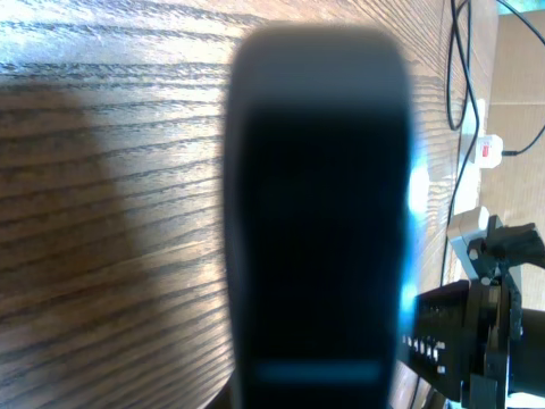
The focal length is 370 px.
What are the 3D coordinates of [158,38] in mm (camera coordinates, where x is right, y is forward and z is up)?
(-34, 113, 50)

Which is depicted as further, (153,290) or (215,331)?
(215,331)

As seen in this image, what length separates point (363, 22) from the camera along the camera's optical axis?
22.5 cm

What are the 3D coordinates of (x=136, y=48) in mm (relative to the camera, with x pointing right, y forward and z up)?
(-38, 108, 44)

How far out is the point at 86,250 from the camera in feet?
0.34

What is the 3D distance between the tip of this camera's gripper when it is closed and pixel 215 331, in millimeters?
65

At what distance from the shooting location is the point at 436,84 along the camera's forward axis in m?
0.39

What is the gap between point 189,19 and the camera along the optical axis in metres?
0.12

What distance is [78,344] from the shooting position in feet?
0.34

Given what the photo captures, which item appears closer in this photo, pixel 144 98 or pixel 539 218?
pixel 144 98

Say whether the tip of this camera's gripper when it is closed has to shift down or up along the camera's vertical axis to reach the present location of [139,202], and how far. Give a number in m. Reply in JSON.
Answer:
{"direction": "up", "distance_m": 0.034}

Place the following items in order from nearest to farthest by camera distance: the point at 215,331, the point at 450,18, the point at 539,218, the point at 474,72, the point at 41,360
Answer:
1. the point at 41,360
2. the point at 215,331
3. the point at 450,18
4. the point at 474,72
5. the point at 539,218

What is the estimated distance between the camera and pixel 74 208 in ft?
0.33

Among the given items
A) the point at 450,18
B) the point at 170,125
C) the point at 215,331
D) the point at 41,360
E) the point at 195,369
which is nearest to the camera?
the point at 195,369

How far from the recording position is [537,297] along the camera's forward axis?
0.86 meters

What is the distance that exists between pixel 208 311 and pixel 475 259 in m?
0.18

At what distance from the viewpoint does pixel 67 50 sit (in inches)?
3.70

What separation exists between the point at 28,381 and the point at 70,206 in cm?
4.4

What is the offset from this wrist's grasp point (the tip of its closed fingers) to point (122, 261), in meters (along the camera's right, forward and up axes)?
(-0.052, 0.018, 0.017)

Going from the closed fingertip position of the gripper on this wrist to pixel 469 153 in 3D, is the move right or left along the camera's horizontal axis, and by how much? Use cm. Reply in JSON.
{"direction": "right", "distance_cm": 30.6}

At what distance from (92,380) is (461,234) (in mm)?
213

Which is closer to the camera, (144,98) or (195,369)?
(195,369)

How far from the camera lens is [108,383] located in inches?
4.50

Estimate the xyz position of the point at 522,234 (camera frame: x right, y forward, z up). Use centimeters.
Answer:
(15.6, 21.5, -1.9)

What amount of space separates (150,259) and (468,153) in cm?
57.2

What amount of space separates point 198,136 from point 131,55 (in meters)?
0.03
